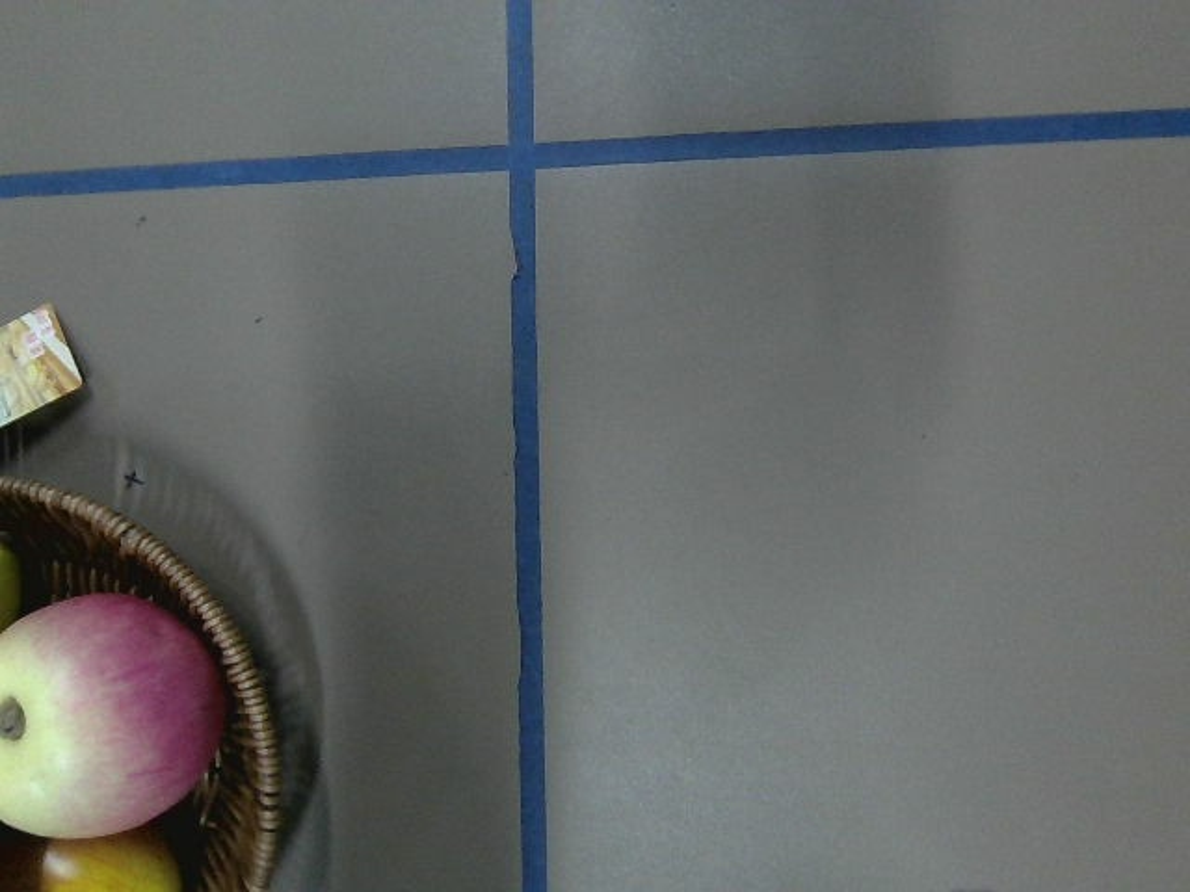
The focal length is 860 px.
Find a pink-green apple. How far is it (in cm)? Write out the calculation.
Position in the image: (114, 701)
Edges: (113, 595), (113, 833)
Size in pixels = 833 - 595 = 238 px
Physical size ≈ 7.9 cm
Depth = focal length · physical size / size in pixels = 860 · 7.9 / 238 = 28.5 cm
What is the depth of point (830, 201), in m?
0.322
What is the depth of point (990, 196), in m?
0.316
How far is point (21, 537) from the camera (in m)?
0.341
